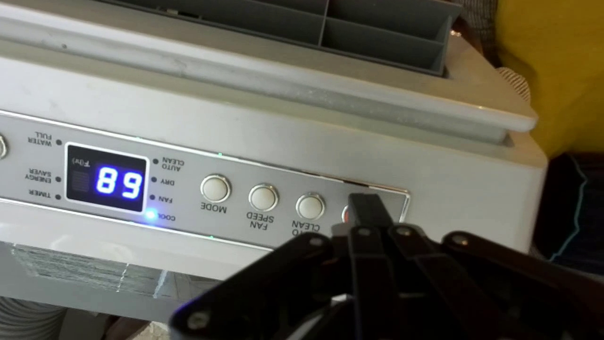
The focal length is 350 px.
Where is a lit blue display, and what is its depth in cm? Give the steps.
Location: (108, 179)
Edge pixels: (67, 172), (147, 185)
Span in pixels = sqrt((147 - 67)^2 + (185 - 172)^2) = 81 px
Physical span ≈ 4.1 cm
Distance from the camera = focal length * physical span / span in pixels = 350 * 4.1 / 81 = 17.7 cm
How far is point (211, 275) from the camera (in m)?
0.198
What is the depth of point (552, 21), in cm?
39.2
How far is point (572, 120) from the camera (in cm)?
45.5
